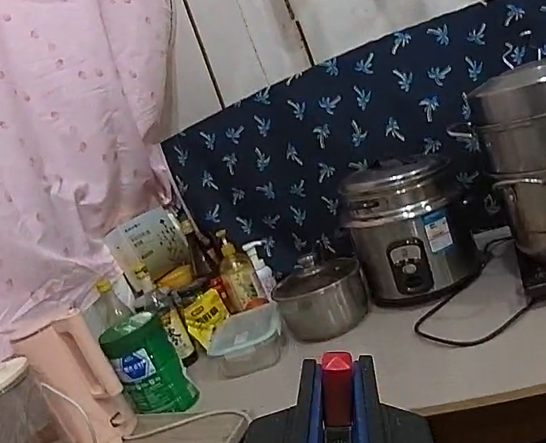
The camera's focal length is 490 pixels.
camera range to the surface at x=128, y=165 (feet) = 4.0
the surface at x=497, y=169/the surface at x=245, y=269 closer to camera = surface at x=497, y=169
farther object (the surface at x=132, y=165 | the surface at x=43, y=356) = surface at x=132, y=165
